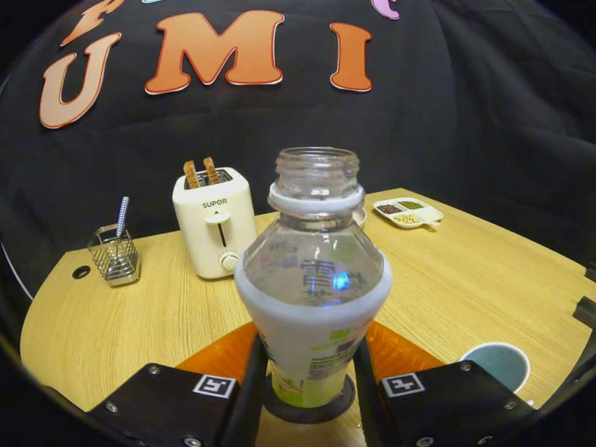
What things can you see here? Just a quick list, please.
Bottle, toaster, wire basket, divided dish, cup, table, gripper, wall letters
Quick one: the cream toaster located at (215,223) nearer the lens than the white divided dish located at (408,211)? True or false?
true
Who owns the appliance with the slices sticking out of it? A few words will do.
Can't tell from the photo.
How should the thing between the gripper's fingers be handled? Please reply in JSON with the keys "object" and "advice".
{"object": "bottle", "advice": "Keep it upright, since its top is open, and grip it gently so it doesn't get squashed."}
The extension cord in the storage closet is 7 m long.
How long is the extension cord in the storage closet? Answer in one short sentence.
The extension cord is 7 m long.
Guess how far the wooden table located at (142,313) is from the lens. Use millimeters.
approx. 302 millimetres
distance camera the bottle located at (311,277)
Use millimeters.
approx. 77 millimetres
